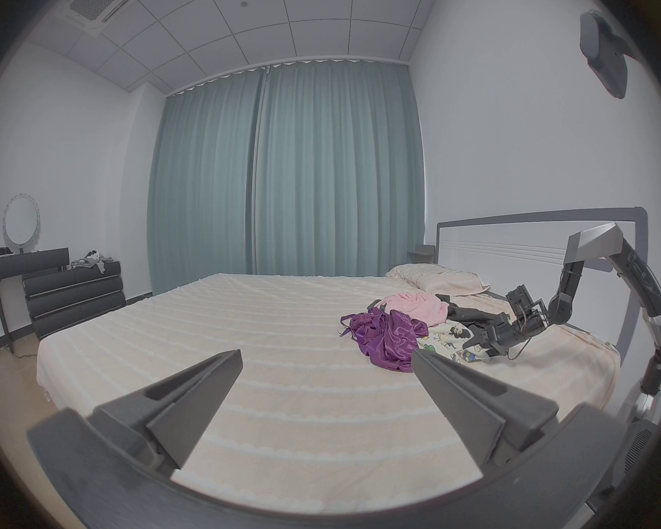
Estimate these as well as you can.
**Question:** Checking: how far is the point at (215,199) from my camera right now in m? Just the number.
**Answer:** 1.71

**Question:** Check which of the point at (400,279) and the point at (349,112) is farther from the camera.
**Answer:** point at (349,112)

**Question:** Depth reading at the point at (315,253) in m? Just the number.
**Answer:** 1.78

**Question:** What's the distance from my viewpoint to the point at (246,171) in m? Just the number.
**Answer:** 1.68

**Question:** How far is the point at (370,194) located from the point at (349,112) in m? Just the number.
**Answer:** 0.93

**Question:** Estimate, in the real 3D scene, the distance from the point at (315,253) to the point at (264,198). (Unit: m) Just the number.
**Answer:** 0.75

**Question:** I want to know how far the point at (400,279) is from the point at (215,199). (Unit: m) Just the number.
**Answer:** 1.95

